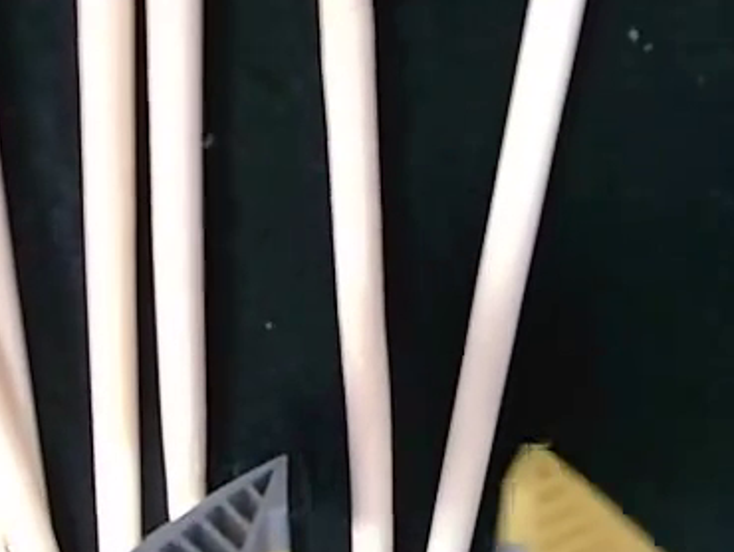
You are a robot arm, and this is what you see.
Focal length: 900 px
Does the gap between the lens and the spot at pixel (590,169) exceed 52 millimetres? Answer yes or no. -> yes
i need the depth for the spot at pixel (490,292)
Measure in mm. -> 114 millimetres
Calculate the distance from the spot at pixel (371,437) to the spot at pixel (304,157). Measure in mm. -> 38 millimetres
What is the distance between the camera and the spot at pixel (570,157)? Measure in mm. -> 110 millimetres
